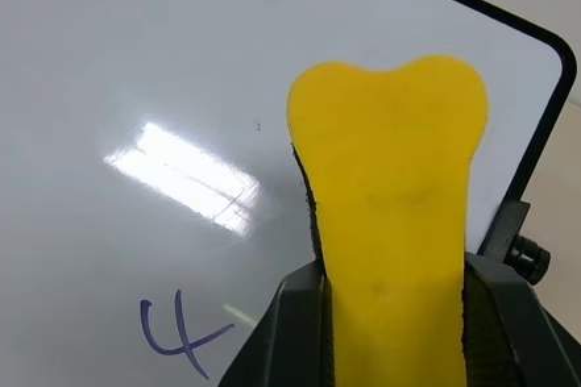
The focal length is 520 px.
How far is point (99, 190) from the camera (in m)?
0.161
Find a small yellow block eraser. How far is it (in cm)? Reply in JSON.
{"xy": [387, 140], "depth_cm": 9.2}
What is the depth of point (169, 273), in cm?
15.8
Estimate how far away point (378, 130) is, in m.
0.092
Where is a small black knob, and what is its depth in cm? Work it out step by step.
Pixel: (527, 258)
Edges: (511, 248), (546, 272)
Size in pixels = sqrt((546 - 511)^2 + (272 - 248)^2) = 42 px
Real size ≈ 1.3 cm
Depth = focal length * real size / size in pixels = 520 * 1.3 / 42 = 16.1 cm
